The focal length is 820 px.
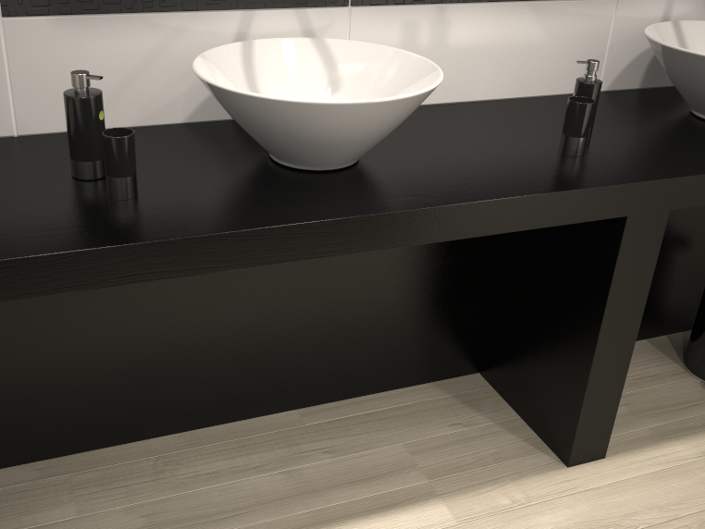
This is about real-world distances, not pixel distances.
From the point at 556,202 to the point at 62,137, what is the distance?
3.83 ft

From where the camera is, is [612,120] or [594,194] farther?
[612,120]

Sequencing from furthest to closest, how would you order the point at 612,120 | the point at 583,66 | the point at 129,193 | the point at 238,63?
the point at 583,66 > the point at 612,120 > the point at 238,63 > the point at 129,193

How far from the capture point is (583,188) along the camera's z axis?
1848 mm

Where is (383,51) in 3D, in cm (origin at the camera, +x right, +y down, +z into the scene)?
(8, -53, 203)

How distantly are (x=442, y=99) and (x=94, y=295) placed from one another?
112cm

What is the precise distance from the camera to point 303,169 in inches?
72.8

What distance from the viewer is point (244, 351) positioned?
7.44 feet

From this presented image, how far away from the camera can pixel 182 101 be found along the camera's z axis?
207 cm

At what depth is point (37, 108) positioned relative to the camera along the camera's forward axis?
193cm

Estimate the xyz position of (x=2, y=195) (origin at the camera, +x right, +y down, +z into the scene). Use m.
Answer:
(-0.71, -0.14, 1.63)

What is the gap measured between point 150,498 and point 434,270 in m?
1.01

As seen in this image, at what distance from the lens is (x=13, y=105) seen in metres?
1.91

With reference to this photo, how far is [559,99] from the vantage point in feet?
8.14

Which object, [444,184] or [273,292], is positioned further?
[273,292]

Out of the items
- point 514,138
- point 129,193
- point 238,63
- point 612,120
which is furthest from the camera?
point 612,120

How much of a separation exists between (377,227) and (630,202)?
643mm

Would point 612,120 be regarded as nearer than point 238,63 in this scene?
No

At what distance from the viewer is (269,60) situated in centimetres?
203

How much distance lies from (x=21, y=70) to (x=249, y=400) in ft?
3.54

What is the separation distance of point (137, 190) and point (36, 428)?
831mm

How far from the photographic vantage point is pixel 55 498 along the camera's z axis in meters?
2.05

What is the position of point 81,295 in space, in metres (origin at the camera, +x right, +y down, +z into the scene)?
(-0.67, 0.08, 1.99)
